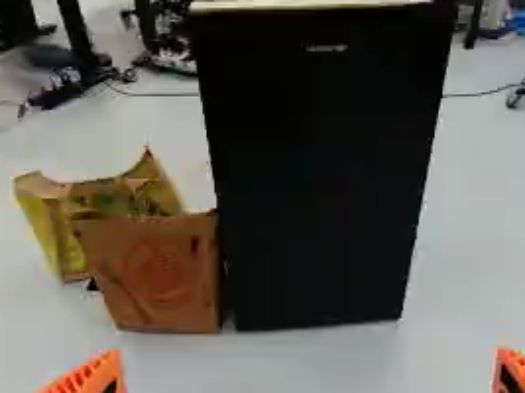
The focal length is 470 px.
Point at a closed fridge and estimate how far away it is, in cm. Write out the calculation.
Location: (313, 173)
Endpoints: (211, 168), (429, 162)
Span in pixels = √((429 - 211)² + (168 - 162)²) = 218 px
Real span ≈ 44.0 cm
Depth = focal length × real span / span in pixels = 470 × 44.0 / 218 = 94.9 cm
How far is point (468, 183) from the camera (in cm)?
177.3
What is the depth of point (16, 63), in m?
2.872
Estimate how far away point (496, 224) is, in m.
1.571
